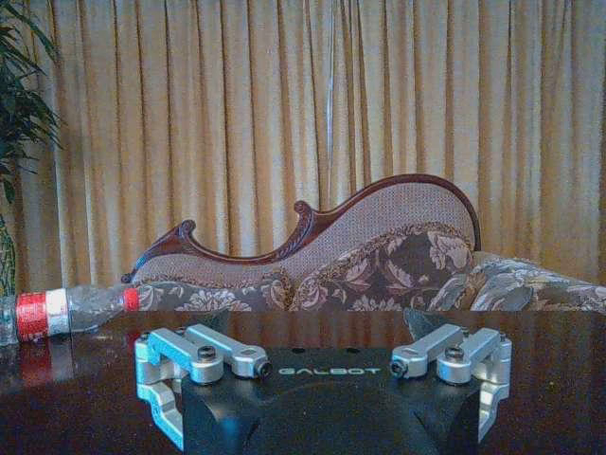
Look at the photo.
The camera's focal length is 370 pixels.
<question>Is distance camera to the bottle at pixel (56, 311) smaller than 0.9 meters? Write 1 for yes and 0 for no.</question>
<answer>1</answer>
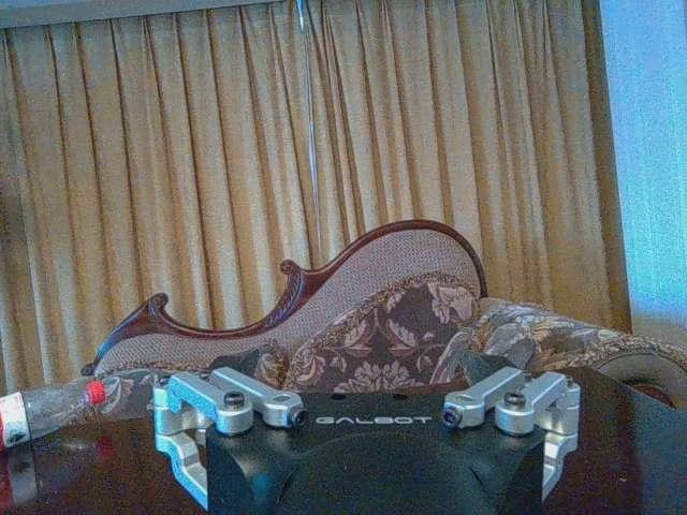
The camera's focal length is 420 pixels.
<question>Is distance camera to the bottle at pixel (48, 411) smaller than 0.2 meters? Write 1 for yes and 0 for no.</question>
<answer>0</answer>
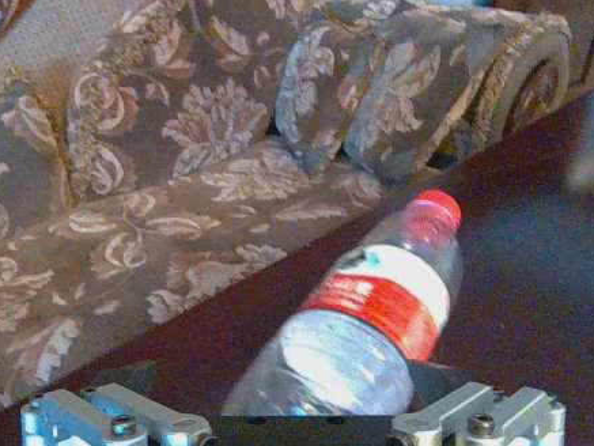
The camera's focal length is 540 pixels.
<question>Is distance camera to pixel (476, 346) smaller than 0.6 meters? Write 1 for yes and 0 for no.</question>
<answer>1</answer>
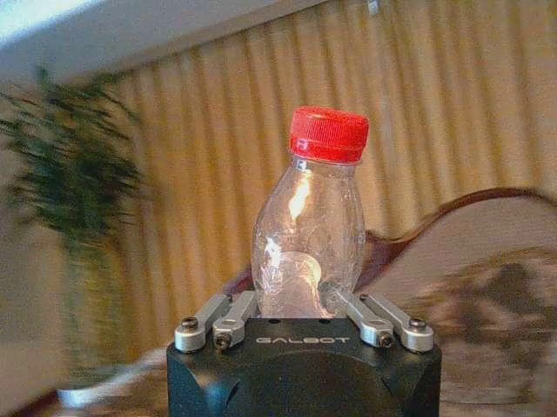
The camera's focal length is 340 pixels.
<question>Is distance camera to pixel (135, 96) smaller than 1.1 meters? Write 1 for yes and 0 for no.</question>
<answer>0</answer>
